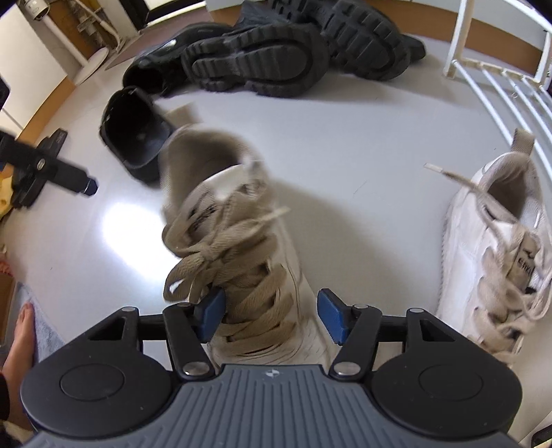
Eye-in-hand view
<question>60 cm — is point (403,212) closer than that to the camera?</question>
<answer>Yes.</answer>
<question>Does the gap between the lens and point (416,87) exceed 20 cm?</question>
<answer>Yes.</answer>
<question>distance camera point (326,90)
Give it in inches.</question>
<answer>13.5 in.</answer>
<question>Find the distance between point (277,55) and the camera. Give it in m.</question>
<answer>0.286 m.</answer>
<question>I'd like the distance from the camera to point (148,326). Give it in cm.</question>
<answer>8.0 cm.</answer>
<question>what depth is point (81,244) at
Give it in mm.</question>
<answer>336 mm.</answer>
